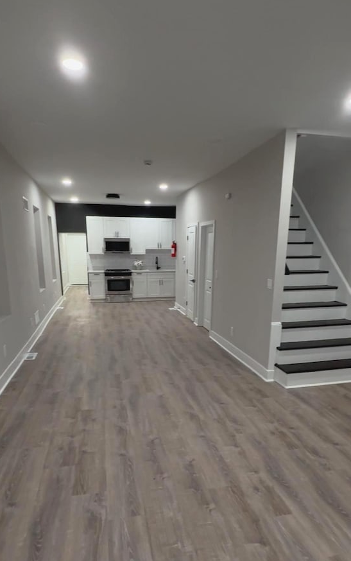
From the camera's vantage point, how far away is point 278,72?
198 centimetres

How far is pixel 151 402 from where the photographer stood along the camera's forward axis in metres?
2.83

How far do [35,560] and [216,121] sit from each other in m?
3.43

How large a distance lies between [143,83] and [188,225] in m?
4.13

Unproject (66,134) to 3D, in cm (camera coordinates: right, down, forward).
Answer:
(-121, -161, 311)

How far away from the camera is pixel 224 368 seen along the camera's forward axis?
3.69 metres

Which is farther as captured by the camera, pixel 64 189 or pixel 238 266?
pixel 64 189

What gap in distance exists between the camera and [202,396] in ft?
9.74

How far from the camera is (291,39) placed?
166cm

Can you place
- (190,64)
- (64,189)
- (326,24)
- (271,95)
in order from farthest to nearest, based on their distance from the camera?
(64,189)
(271,95)
(190,64)
(326,24)

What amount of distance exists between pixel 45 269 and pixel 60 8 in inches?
198

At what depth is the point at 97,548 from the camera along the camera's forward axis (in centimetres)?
142

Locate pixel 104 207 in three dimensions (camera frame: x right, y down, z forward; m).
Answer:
(-2.07, -2.14, 8.21)

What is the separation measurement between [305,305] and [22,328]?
12.9 feet

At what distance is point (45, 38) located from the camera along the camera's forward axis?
1.66 metres

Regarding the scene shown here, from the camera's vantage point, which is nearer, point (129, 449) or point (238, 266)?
point (129, 449)

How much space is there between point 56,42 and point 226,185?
10.2 ft

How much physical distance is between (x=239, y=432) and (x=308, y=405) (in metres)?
0.90

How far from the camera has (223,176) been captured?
449 centimetres

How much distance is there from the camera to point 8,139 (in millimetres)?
3244

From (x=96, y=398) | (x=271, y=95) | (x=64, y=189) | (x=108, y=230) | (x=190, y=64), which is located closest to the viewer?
(x=190, y=64)

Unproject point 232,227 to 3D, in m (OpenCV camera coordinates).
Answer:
(0.86, -0.79, 4.20)

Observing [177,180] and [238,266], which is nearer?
[238,266]
